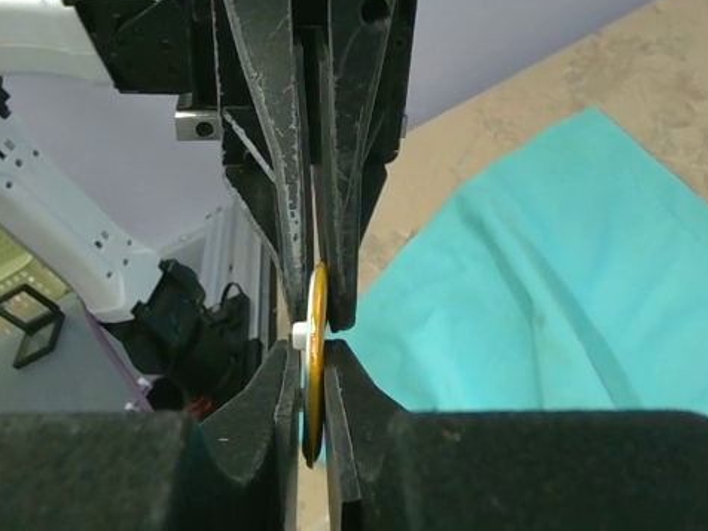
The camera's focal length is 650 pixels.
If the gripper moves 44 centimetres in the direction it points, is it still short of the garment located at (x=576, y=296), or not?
No.

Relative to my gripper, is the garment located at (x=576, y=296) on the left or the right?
Right.

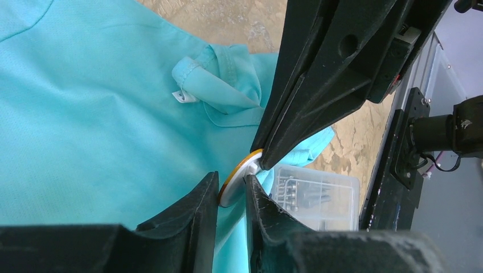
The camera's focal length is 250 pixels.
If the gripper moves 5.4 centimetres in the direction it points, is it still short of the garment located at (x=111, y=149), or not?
No.

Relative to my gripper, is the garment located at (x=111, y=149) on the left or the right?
Left.

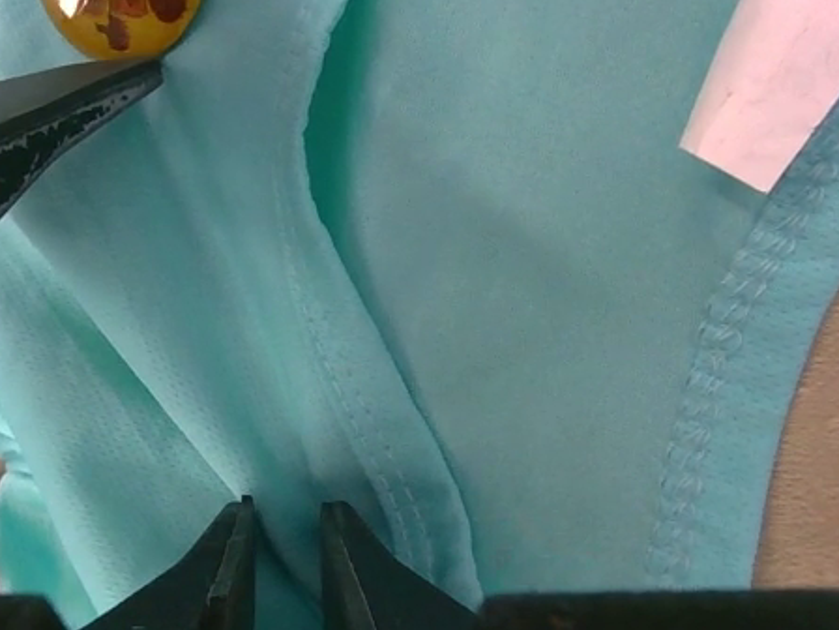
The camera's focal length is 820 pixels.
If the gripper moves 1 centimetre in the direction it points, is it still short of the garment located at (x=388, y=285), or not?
Yes.

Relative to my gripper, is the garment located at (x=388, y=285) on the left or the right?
Right.

